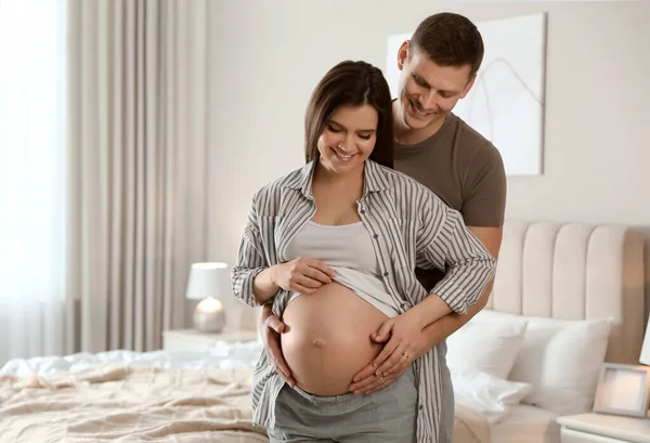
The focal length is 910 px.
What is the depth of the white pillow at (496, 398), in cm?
328.5
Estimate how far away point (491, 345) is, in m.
3.520
